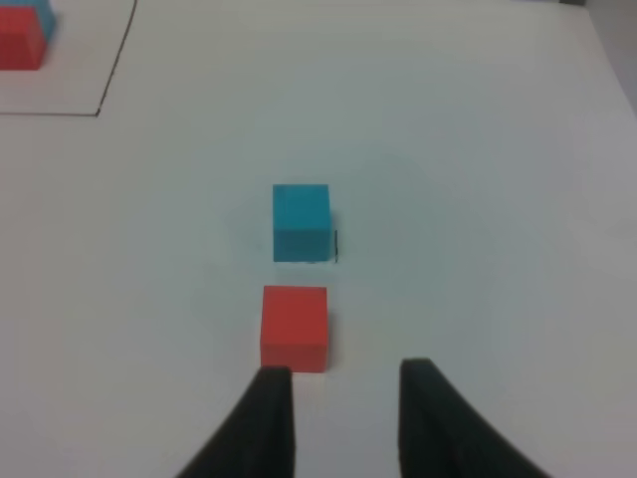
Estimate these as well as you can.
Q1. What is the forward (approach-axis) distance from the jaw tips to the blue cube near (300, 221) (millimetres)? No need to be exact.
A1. Around 290 mm forward.

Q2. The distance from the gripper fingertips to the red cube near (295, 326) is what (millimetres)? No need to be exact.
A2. Looks like 249 mm.

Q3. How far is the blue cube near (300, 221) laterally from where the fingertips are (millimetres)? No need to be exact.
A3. Looks like 8 mm to the left.

